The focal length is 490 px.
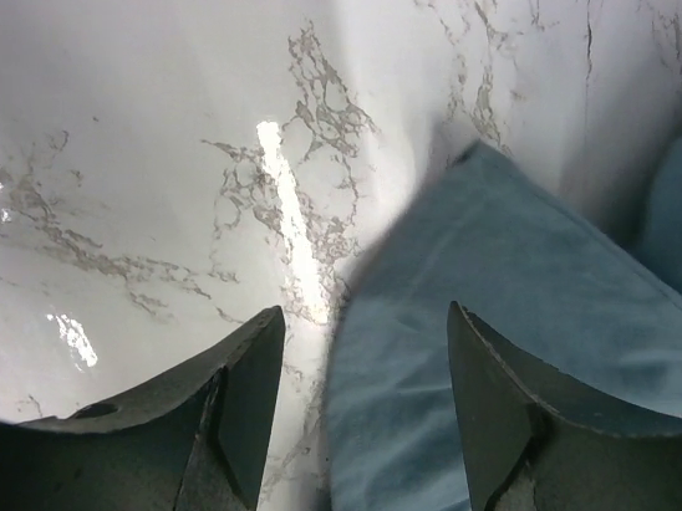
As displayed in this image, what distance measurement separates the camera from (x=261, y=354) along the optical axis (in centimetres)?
12.1

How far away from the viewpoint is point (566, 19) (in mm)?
227

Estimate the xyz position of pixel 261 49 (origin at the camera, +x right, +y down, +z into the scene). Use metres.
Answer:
(-0.027, -0.071, 0.169)

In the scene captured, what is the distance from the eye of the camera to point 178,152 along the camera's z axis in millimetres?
169

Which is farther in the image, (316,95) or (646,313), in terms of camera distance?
(646,313)

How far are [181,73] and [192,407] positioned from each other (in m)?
0.121

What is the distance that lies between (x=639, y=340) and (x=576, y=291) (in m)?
0.036

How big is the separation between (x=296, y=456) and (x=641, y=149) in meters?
0.270

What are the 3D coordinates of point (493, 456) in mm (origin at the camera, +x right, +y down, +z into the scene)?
(30, 40, 94)

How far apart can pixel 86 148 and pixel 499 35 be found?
0.568 feet

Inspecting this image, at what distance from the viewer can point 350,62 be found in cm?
18.5

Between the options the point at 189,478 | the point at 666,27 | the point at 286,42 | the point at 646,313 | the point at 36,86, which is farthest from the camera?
the point at 666,27

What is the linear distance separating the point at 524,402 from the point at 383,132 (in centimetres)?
14.7

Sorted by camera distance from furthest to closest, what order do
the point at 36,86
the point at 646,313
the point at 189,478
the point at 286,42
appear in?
the point at 646,313 > the point at 286,42 > the point at 36,86 > the point at 189,478

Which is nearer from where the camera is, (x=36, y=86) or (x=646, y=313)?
(x=36, y=86)

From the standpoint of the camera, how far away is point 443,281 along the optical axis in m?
0.220

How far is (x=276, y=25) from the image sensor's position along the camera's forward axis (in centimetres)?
16.9

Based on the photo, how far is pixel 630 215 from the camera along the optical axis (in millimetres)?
307

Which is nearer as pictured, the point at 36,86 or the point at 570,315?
the point at 36,86

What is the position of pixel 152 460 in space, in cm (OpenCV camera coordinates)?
(-2.4, 2.6, 6.2)

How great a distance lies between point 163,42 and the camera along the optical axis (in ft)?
0.510

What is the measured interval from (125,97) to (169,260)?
0.187ft

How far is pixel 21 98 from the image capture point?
0.144 meters
